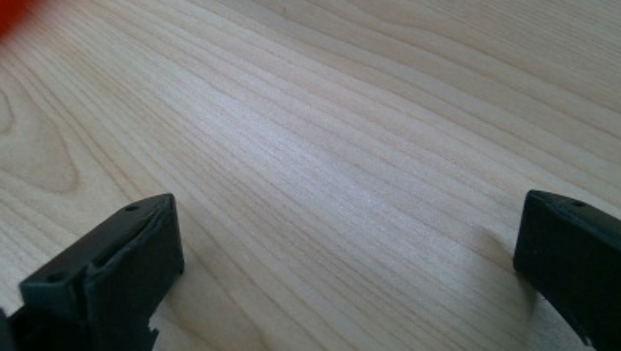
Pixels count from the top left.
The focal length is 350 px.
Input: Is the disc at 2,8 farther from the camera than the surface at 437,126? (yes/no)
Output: yes
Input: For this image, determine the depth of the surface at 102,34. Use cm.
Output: Maybe 14.2 centimetres.
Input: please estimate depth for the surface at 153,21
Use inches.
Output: Roughly 5.7 inches from the viewpoint.
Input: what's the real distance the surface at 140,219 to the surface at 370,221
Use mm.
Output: Estimated: 62 millimetres.
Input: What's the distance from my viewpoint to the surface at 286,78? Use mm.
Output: It's 128 millimetres away.
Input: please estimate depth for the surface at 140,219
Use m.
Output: Approximately 0.071 metres.
